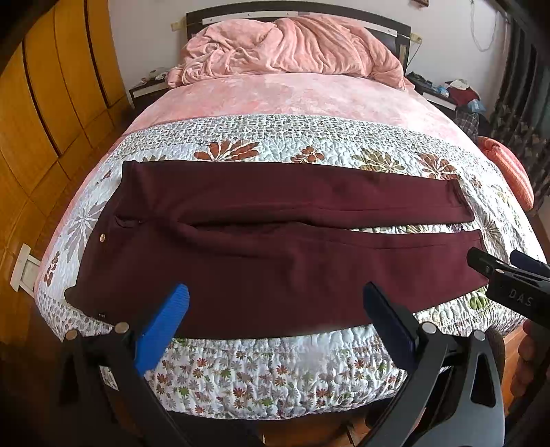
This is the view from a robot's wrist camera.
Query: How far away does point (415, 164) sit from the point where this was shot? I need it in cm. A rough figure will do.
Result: 47 cm
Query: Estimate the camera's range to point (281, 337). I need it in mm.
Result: 249 mm
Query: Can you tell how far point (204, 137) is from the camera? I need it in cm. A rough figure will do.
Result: 53 cm
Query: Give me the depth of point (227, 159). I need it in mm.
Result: 473 mm
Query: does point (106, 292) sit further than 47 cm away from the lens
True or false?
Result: false
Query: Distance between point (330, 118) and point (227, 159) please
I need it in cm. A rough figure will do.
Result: 37 cm
